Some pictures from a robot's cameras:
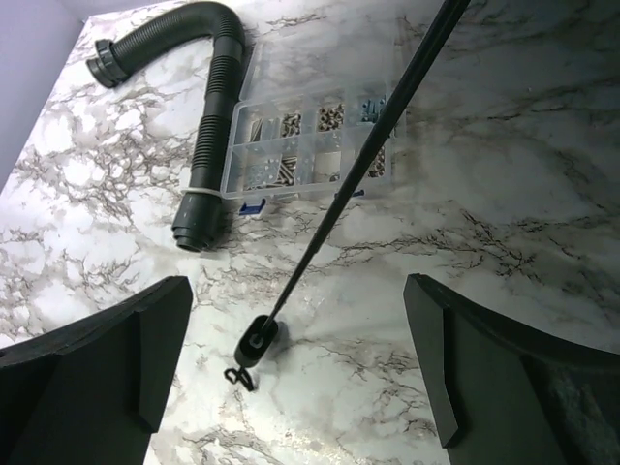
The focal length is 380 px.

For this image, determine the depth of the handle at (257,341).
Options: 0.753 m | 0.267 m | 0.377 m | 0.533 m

0.377 m

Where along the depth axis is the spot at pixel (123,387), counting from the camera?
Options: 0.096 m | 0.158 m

0.096 m

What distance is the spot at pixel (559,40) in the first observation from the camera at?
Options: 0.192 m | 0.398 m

0.398 m

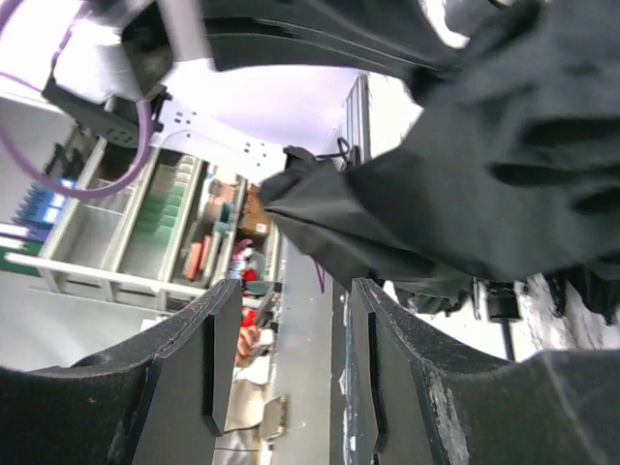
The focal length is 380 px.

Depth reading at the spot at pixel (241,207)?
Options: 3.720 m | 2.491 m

2.491 m

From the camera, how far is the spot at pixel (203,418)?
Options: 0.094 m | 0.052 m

0.094 m

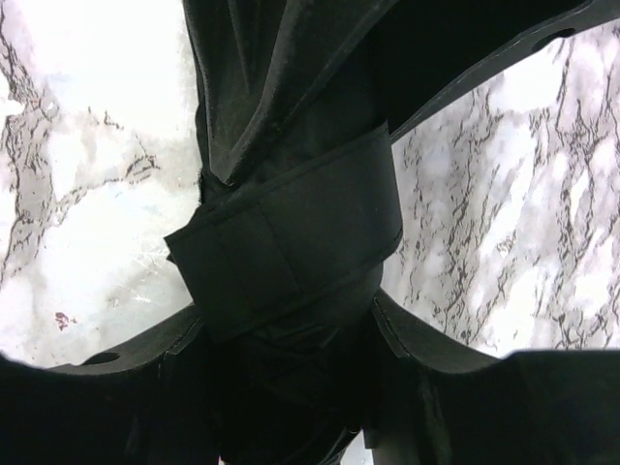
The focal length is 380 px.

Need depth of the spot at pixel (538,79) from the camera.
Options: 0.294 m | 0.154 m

0.154 m

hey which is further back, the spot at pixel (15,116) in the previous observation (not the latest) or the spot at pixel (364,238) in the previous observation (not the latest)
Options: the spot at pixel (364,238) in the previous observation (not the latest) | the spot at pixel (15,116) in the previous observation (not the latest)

the spot at pixel (15,116) in the previous observation (not the latest)

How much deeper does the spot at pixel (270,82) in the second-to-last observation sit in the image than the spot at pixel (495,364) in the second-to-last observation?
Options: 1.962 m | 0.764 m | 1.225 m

0.764 m

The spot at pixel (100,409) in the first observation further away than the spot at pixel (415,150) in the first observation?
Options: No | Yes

No

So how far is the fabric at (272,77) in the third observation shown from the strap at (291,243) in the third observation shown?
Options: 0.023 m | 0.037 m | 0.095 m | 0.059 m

0.037 m

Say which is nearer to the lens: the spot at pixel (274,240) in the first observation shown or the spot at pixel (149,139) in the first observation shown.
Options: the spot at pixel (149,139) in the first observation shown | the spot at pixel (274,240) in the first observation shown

the spot at pixel (274,240) in the first observation shown

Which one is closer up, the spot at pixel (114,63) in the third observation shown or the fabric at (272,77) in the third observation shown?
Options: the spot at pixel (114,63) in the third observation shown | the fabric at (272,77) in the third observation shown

the fabric at (272,77) in the third observation shown

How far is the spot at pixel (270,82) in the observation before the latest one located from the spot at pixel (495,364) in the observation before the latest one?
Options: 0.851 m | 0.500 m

0.851 m

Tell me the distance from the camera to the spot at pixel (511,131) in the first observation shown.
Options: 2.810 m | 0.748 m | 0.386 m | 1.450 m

0.386 m

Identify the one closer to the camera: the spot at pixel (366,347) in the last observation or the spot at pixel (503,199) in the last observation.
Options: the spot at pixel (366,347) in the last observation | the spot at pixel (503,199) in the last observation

the spot at pixel (366,347) in the last observation

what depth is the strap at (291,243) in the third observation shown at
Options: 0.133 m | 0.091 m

0.091 m

